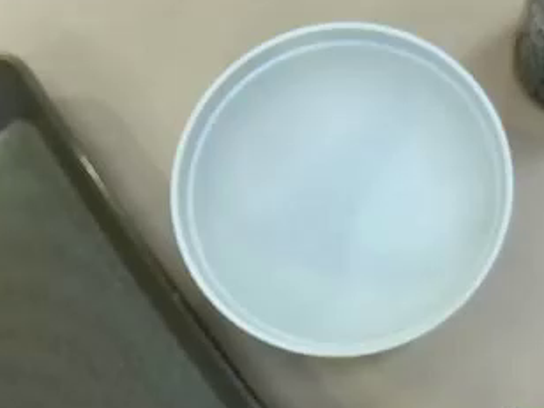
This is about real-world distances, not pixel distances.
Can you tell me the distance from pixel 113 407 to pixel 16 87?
0.142m

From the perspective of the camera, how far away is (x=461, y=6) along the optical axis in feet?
0.842

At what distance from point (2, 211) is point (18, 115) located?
0.043 meters

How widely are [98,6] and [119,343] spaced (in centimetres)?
14.8

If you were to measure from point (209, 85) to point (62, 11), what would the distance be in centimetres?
8.4

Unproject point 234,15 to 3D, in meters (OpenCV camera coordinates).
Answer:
(-0.016, -0.080, 0.264)

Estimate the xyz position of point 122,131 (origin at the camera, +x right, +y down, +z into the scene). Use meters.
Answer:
(-0.062, -0.030, 0.261)

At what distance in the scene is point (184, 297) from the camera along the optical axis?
0.240 meters

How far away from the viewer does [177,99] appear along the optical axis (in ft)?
0.851

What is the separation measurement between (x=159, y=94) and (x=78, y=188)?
0.169 feet

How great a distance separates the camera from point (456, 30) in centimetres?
25.4

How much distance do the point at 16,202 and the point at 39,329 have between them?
5.6 centimetres

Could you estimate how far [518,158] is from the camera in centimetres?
23.6

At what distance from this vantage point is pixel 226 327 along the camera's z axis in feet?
0.781

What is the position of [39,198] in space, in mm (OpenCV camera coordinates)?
(-99, -2, 261)

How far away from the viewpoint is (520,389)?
0.224 meters

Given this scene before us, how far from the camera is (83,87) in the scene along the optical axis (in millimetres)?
266

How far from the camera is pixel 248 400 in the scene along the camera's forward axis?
21.9cm
